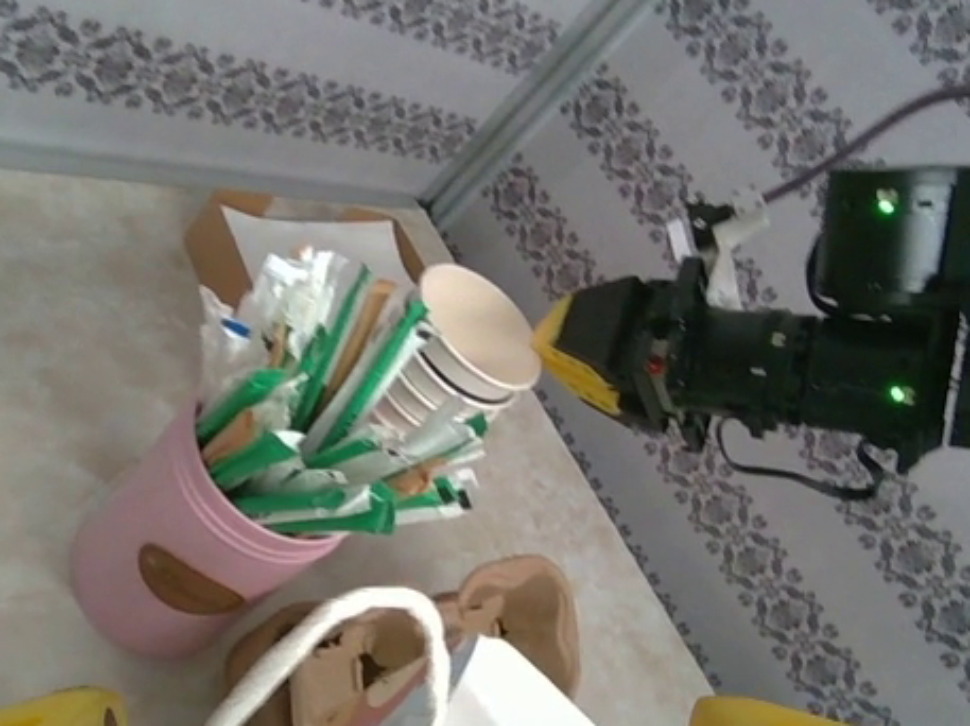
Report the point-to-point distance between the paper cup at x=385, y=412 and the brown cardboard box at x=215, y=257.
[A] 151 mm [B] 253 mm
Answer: [B]
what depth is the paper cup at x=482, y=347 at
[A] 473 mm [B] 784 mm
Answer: [A]
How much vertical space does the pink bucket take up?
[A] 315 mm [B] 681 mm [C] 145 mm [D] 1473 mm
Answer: [C]
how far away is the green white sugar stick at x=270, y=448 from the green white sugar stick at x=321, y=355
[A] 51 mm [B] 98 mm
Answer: [A]
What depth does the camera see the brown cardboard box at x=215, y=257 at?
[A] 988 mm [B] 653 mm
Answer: [B]
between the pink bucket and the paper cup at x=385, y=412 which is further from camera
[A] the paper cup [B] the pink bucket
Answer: [A]
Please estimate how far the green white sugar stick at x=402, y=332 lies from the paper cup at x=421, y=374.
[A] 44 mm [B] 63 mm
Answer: [A]
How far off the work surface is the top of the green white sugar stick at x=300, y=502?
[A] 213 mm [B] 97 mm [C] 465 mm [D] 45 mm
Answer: [A]
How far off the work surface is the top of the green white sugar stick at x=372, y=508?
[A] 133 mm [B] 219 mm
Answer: [B]
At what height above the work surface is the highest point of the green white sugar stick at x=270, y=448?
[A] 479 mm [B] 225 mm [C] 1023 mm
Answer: [B]
